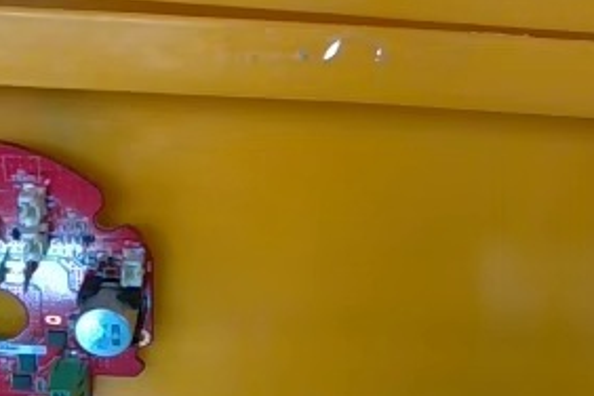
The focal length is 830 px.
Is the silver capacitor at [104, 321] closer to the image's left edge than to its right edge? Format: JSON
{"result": "yes"}
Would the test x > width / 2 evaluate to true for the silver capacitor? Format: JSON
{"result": "no"}
